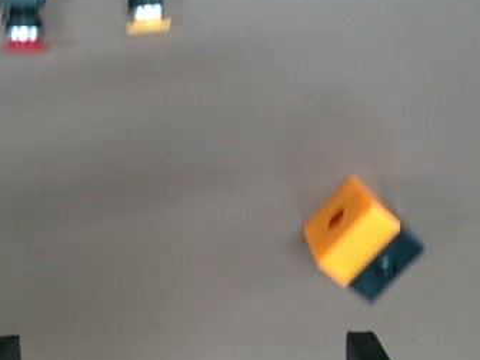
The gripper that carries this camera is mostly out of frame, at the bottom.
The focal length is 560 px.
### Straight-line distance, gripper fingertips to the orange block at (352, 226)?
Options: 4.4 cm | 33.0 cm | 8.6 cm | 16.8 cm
33.0 cm

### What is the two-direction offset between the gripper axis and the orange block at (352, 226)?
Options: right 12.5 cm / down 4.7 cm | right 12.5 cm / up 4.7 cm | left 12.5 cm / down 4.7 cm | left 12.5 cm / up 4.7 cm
right 12.5 cm / down 4.7 cm

